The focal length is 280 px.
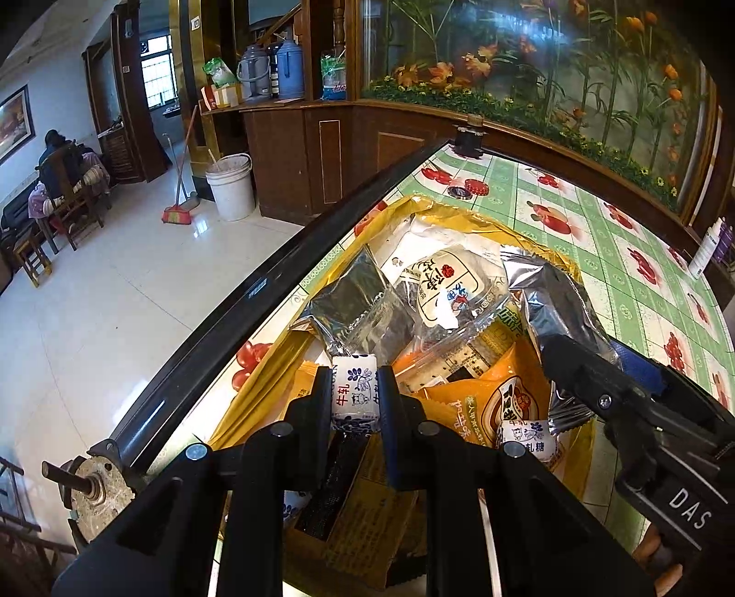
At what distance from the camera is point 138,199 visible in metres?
2.197

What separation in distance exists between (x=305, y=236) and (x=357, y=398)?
20.8cm

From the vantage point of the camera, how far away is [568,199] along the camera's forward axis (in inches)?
15.83

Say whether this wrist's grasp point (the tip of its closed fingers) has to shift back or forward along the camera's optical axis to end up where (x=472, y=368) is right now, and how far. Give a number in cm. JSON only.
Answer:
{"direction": "forward", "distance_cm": 2.8}

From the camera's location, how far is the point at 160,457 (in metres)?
0.128

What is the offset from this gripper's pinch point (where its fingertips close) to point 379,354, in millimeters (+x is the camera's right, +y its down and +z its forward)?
(14, -6, 23)

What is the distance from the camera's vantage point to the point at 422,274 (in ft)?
0.555

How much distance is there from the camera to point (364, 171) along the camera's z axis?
1.383 m

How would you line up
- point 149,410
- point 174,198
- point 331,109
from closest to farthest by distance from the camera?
1. point 149,410
2. point 331,109
3. point 174,198

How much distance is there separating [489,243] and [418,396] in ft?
0.608

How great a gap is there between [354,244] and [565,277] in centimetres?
13.8

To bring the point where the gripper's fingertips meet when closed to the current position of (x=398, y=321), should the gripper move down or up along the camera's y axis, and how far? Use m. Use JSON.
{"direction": "up", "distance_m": 0.023}

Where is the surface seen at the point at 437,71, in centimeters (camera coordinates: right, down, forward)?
(36.3, -100.2, 89.1)

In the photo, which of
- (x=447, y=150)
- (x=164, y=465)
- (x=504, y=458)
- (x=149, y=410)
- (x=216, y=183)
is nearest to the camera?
(x=504, y=458)

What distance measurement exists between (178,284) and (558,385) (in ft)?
5.314

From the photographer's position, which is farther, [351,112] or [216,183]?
[216,183]

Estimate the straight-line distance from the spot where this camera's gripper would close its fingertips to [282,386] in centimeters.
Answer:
4.5

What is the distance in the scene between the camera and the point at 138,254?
1542mm

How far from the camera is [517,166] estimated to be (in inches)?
19.08

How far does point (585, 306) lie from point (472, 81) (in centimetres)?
128.0

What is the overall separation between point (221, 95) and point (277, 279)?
1767 mm

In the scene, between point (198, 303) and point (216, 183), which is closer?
point (198, 303)

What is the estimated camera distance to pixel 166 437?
5.41 inches

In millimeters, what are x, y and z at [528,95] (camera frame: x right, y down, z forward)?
(759, -893, 800)

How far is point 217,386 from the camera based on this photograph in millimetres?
166

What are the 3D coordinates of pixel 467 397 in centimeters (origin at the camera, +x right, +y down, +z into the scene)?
(5.6, 4.7, 12.5)

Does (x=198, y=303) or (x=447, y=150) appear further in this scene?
(x=198, y=303)
